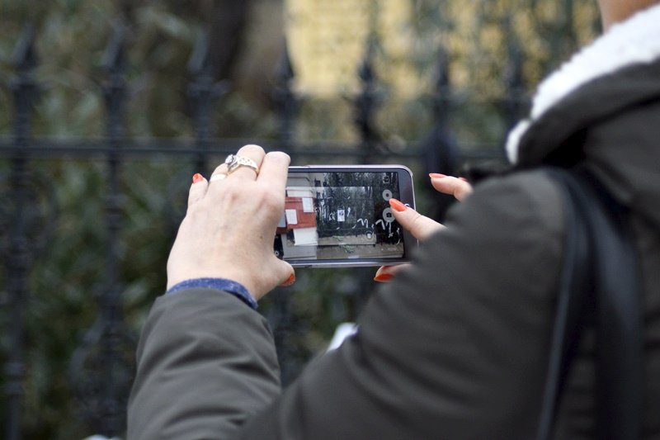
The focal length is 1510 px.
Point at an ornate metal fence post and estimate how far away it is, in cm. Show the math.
Location: (107, 328)
Endpoints: (104, 434), (120, 28)
Span in pixels = √((120 − 104)² + (434 − 28)²) = 406 px
Actual span ≈ 55.1 cm
Distance from the camera = focal length × actual span ÷ span in pixels = 1510 × 55.1 ÷ 406 = 204.9 cm
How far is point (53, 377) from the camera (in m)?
2.241
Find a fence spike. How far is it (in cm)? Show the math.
Location: (285, 98)
Endpoints: (285, 42), (287, 150)
Span in pixels = √((287 − 285)² + (150 − 42)²) = 108 px
Actual span ≈ 15.4 cm
Distance from the camera = focal length × actual span ÷ span in pixels = 1510 × 15.4 ÷ 108 = 215.3 cm
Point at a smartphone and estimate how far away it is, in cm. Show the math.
Location: (345, 216)
Endpoints: (277, 226), (414, 205)
Span in pixels = √((414 − 277)² + (226 − 205)²) = 139 px
Actual span ≈ 10.3 cm
Distance from the camera = focal length × actual span ÷ span in pixels = 1510 × 10.3 ÷ 139 = 111.9 cm
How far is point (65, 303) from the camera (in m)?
2.228
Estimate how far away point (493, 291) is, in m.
0.803
